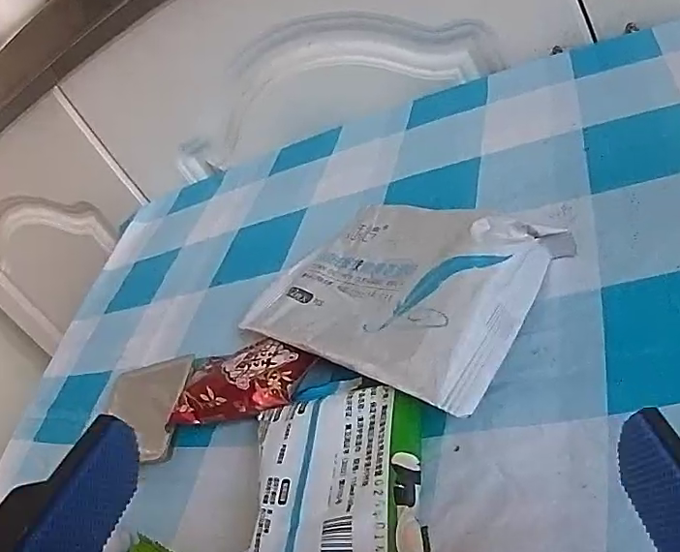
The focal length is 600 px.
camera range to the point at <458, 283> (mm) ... 214
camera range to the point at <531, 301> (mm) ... 213
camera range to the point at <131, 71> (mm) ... 446
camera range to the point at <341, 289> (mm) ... 271
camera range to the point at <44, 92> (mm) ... 480
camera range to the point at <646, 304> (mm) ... 192
